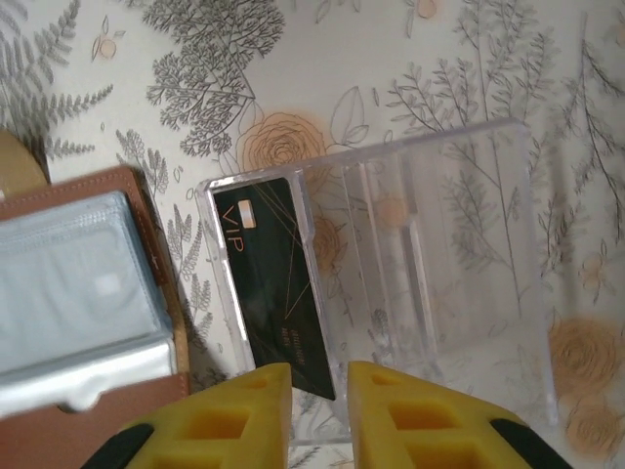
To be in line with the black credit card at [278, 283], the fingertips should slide 15 millimetres left.
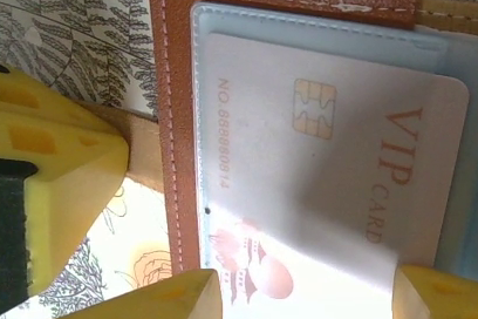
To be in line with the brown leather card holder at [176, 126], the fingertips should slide 31 millimetres left.
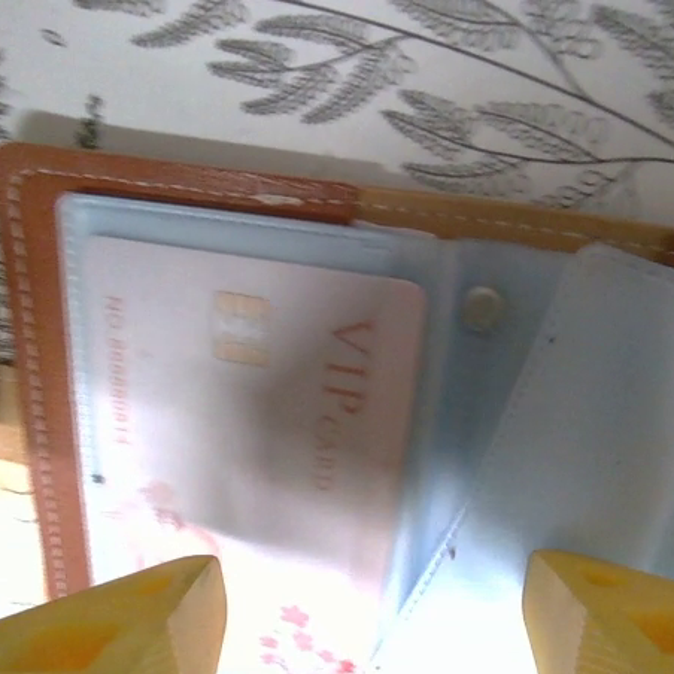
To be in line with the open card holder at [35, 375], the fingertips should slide 62 millimetres left.
